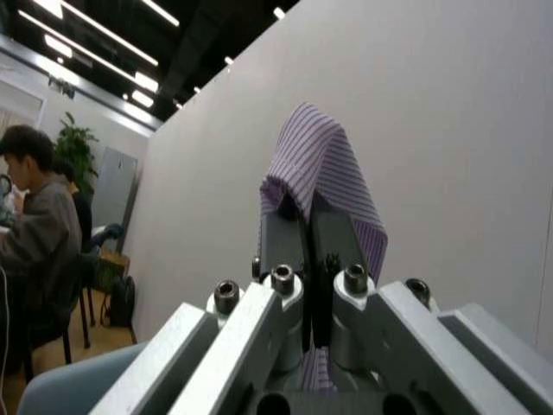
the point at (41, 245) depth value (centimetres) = 141
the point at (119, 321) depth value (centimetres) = 322
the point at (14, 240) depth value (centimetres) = 134
